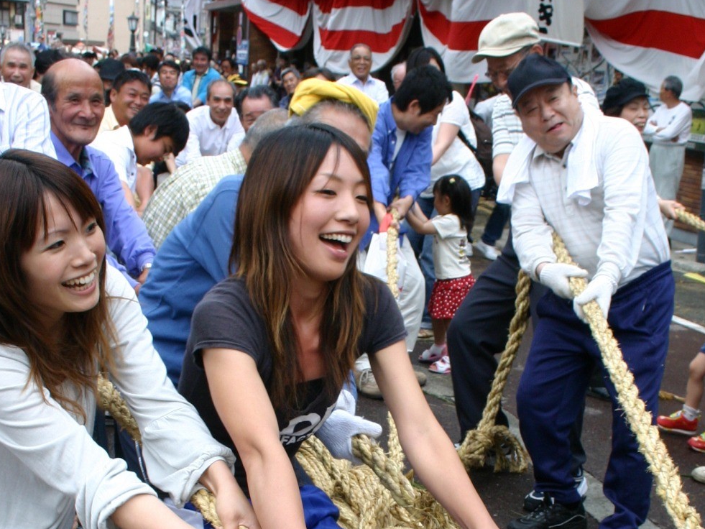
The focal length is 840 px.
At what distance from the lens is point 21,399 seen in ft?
6.07

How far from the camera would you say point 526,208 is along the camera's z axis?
348 centimetres

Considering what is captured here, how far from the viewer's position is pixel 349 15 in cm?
1538

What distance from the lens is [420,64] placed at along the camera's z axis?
6.69m

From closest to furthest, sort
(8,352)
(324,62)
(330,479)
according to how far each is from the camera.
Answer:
(8,352) < (330,479) < (324,62)

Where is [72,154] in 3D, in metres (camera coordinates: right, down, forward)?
(-1.24, -0.49, 3.72)

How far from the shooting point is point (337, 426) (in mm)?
2569

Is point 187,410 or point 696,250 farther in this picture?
point 696,250

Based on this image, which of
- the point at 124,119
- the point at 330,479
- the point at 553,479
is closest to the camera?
the point at 330,479

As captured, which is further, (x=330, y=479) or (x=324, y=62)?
(x=324, y=62)

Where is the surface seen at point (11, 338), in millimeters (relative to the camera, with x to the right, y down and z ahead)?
(-791, 173, 1938)

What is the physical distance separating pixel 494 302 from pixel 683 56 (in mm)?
6421

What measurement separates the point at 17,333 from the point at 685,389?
4.51m

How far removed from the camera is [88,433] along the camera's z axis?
202cm

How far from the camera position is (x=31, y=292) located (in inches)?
76.6

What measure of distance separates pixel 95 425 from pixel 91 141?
143cm

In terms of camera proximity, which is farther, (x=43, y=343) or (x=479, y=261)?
(x=479, y=261)

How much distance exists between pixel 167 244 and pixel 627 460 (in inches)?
73.4

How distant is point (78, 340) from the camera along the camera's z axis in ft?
6.87

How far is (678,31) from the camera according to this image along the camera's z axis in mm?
9057

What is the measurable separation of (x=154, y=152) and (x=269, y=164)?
10.4 feet

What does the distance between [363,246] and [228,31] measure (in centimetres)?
2528

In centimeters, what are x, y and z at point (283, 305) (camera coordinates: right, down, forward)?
(-17, 10, 205)
